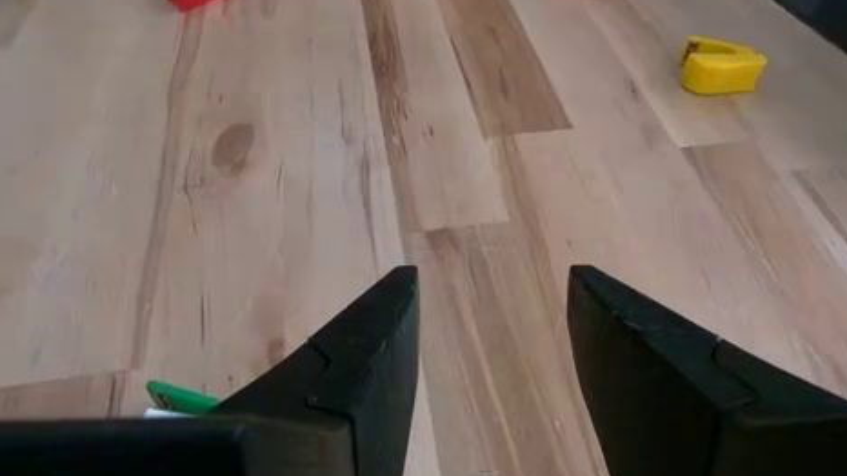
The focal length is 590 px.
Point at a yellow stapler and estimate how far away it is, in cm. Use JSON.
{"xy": [722, 66], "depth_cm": 29.0}
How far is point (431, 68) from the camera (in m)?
0.303
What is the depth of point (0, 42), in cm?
30.2
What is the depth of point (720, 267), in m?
0.225
